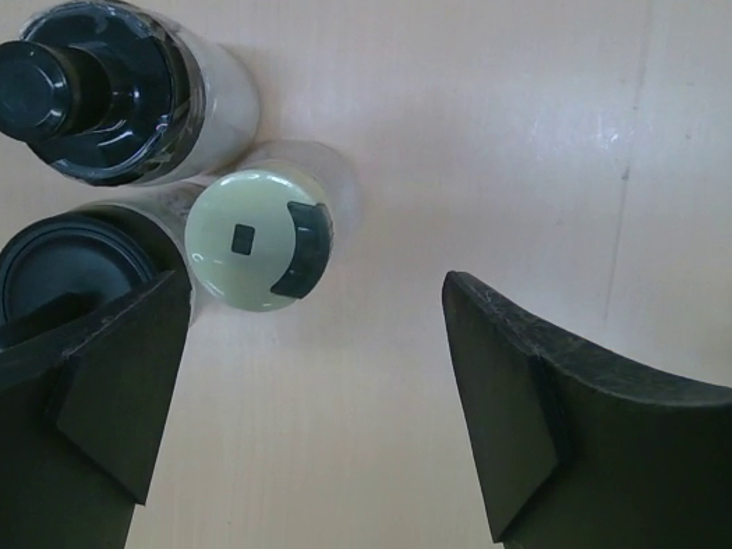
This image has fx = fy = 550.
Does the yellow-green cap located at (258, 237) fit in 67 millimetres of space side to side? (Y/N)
Y.
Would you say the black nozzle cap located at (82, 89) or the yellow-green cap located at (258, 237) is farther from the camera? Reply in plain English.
The yellow-green cap sits farther back.
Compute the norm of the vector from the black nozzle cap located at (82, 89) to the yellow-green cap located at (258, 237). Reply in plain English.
Straight line: 65 millimetres.
